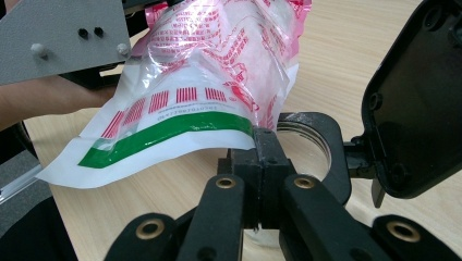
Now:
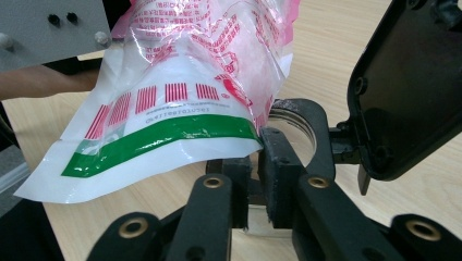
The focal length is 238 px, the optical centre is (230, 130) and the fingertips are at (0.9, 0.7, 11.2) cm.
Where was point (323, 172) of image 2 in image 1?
[338, 187]
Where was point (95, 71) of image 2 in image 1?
[114, 86]
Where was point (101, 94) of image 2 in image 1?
[119, 101]
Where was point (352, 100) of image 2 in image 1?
[366, 115]
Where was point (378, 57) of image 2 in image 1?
[393, 74]
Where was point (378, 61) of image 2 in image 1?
[393, 78]
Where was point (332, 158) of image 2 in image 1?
[347, 172]
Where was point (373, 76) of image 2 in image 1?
[388, 92]
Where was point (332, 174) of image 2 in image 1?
[348, 188]
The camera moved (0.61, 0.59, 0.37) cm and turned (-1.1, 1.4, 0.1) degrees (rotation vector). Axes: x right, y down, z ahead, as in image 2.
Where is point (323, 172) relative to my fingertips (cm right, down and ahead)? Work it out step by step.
Match in image 1: (338, 187)
Lens distortion: small
Corrected for the turn = (338, 187) rotated by (1.1, -1.4, -0.1) degrees = (331, 181)
Parallax in y = 181 - 172 = 9 px, too small to triangulate
Depth by eye ≈ 12.4 cm
Right of the camera = (x - centre x) * depth / focal length = (323 - 230) * 12.4 / 238 = 4.8 cm
Down from the camera = (y - centre y) * depth / focal length = (172 - 130) * 12.4 / 238 = 2.2 cm
From the fingertips = (right, down, depth) - fingertips = (4.8, 2.2, 12.4) - (0.9, 0.7, 11.2) = (3.9, 1.5, 1.2) cm
Between the fingers? no
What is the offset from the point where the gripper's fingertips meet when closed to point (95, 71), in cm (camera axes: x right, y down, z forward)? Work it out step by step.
Match in image 1: (114, 86)
Lens distortion: small
Corrected for the turn = (114, 86) rotated by (1.1, -1.4, -0.1) degrees = (106, 81)
Parallax in x = 106 - 95 = 11 px
Pixels from centre = 106 - 230 = -124 px
Depth = (focal length * move right - pixels from centre * move ahead) / parallax = (238 * 0.61 - (-124) * 0.37) / 11 = (145.18 - (-45.88)) / 11 = 191.06 / 11 = 17.4 cm
Right of the camera ≈ -10.0 cm
Down from the camera ≈ -4.4 cm
From the fingertips = (right, down, depth) - fingertips = (-10.0, -4.4, 17.4) - (0.9, 0.7, 11.2) = (-10.9, -5.1, 6.2) cm
Between the fingers? no
